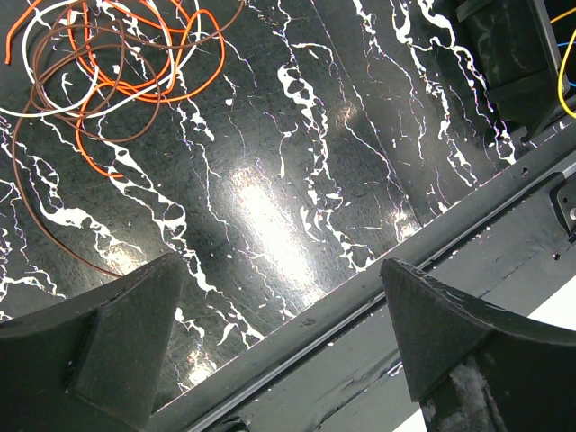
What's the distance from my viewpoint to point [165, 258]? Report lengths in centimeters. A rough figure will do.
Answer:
13 centimeters
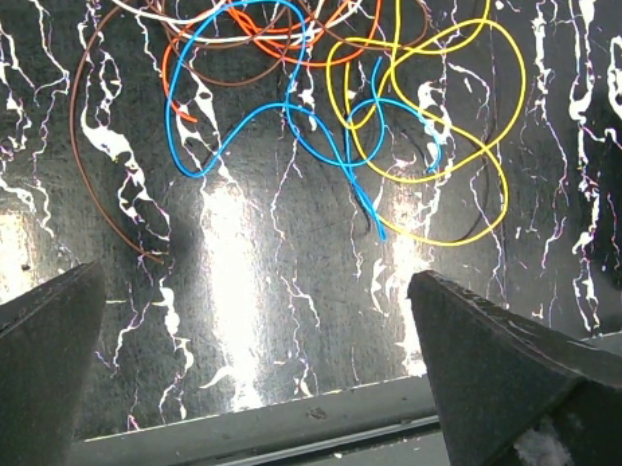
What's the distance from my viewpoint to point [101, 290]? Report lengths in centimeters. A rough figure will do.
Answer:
14 centimeters
